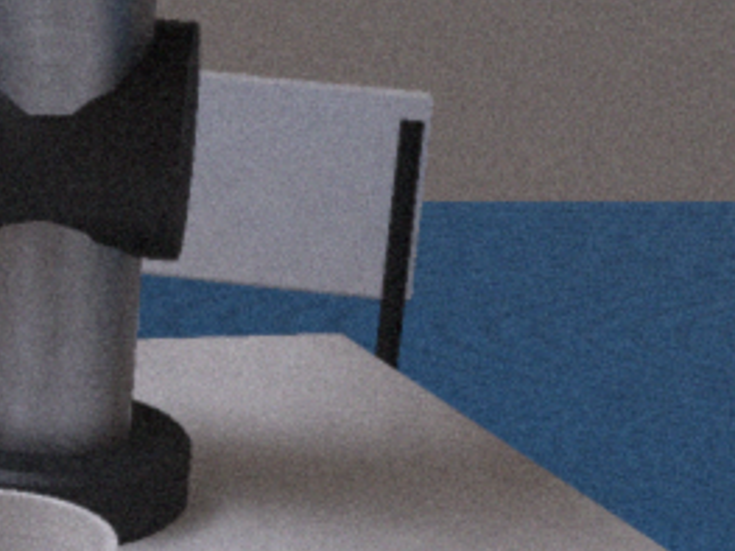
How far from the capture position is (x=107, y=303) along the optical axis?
2.639 ft

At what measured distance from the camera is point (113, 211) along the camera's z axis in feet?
2.545

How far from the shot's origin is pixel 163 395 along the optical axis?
3.357 feet

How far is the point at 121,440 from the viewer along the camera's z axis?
83.4 cm
